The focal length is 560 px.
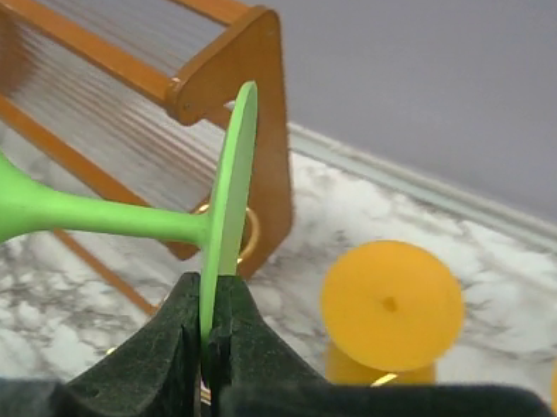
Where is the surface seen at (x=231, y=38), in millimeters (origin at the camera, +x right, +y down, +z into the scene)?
(-32, -112, 369)

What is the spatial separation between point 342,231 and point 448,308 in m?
0.34

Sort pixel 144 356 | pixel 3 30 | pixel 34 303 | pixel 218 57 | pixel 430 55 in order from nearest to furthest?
pixel 144 356, pixel 218 57, pixel 430 55, pixel 34 303, pixel 3 30

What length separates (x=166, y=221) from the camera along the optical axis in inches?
5.40

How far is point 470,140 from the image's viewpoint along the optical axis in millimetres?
604

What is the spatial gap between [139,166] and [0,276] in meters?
0.21

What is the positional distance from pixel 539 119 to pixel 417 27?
0.471ft

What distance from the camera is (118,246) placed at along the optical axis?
64.7cm

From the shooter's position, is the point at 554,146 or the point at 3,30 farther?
the point at 3,30

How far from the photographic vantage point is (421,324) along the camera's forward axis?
11.60 inches

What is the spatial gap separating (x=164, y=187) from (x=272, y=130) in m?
0.26

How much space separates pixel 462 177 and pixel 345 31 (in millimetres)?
218

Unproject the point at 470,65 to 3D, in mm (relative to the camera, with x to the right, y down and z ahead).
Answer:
(178, -133, 534)

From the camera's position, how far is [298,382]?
7.7cm

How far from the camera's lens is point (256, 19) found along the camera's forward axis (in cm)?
37.9

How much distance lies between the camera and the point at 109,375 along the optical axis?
0.260ft

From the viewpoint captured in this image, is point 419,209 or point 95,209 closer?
point 95,209

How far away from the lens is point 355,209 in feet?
2.15

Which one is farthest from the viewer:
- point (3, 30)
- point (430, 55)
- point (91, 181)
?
point (3, 30)

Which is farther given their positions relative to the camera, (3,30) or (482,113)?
(3,30)

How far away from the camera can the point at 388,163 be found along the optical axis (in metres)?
0.69

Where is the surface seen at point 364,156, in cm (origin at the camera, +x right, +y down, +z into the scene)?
(10.4, -6.4, 69.9)

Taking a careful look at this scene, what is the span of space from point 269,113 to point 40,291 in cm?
35.8
